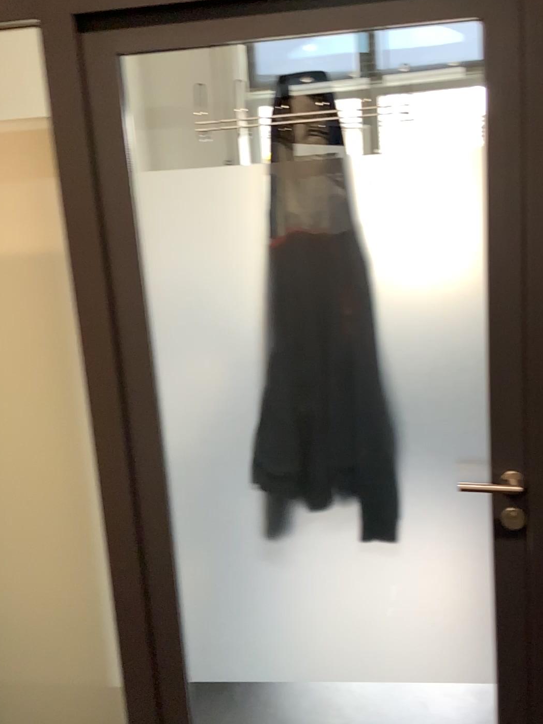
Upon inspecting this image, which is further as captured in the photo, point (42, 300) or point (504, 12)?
point (42, 300)

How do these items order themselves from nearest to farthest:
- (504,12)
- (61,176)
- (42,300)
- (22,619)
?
(504,12)
(61,176)
(42,300)
(22,619)

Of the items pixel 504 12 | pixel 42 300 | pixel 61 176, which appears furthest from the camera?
pixel 42 300

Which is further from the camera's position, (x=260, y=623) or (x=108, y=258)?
(x=260, y=623)

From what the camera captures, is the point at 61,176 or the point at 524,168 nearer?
the point at 524,168

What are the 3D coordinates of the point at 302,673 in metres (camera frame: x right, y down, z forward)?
(0.07, 0.74, 1.93)

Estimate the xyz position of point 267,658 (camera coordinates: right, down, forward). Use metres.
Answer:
(-0.01, 0.72, 1.96)

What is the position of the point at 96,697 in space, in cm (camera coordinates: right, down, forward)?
(-46, 89, 217)

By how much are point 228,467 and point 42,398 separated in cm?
49

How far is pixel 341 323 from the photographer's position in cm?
184

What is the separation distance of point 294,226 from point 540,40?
0.62 meters

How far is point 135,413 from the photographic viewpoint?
1.90 m

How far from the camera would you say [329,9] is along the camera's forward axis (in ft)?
5.50

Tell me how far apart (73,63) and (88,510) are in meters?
1.01

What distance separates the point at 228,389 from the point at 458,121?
757 millimetres

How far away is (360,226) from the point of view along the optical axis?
5.88 feet

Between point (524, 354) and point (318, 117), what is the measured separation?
26.6 inches

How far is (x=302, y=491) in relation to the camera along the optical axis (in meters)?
1.95

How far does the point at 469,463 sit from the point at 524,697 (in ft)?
1.87

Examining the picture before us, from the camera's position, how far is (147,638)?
6.52ft

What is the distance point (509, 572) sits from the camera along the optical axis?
1.82 metres

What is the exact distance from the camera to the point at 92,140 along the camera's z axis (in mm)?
1800

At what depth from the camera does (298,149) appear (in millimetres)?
1831
